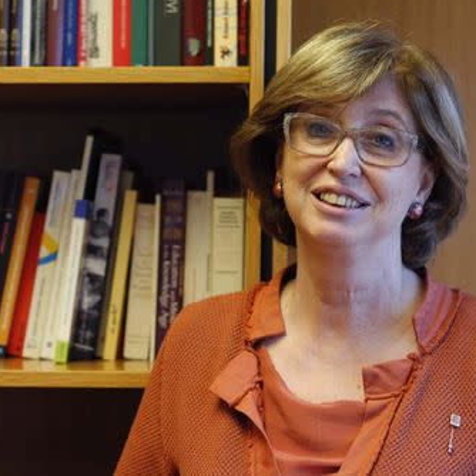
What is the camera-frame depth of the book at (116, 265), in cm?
137.1
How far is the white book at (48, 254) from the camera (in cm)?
137.8
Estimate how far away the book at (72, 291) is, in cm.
135.0
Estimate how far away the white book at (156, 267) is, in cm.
136.0
